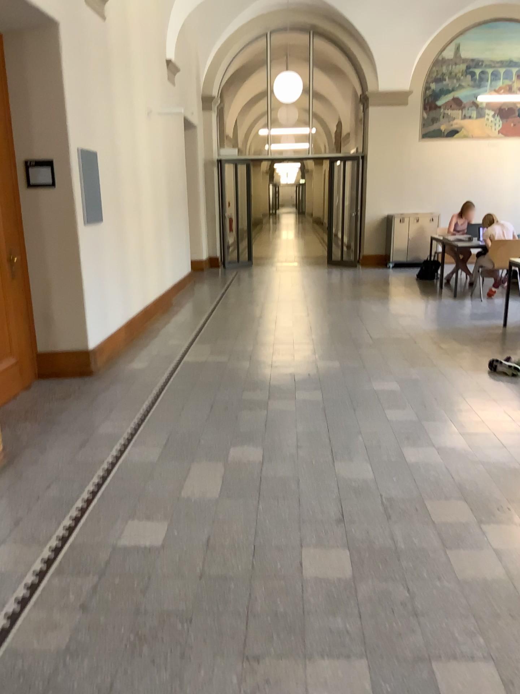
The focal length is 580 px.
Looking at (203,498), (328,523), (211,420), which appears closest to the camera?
(328,523)

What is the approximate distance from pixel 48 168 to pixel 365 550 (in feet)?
11.9

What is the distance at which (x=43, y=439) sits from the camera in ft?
11.8

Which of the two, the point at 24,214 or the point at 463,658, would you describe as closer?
the point at 463,658

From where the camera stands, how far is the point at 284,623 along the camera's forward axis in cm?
202

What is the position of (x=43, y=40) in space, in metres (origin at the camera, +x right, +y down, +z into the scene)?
(-1.57, -2.17, 4.20)

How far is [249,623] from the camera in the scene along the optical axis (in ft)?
6.64

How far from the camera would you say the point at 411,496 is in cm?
285

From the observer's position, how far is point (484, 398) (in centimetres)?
415

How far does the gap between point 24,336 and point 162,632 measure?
3.09m

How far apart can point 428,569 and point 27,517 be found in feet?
5.97

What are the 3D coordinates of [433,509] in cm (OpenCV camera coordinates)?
(82, 80, 272)

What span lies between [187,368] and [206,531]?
2445mm

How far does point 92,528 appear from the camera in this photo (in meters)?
2.61

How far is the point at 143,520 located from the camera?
267 cm

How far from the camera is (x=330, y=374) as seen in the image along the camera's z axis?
4719 millimetres

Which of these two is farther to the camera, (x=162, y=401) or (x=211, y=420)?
(x=162, y=401)

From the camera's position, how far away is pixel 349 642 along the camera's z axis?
6.35ft

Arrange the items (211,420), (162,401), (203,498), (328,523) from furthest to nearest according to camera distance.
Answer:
(162,401) → (211,420) → (203,498) → (328,523)

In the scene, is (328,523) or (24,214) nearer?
(328,523)

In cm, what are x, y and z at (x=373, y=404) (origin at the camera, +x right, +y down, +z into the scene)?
(81, 46, 409)

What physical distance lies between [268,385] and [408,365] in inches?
48.8

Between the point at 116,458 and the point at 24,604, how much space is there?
1.22 meters
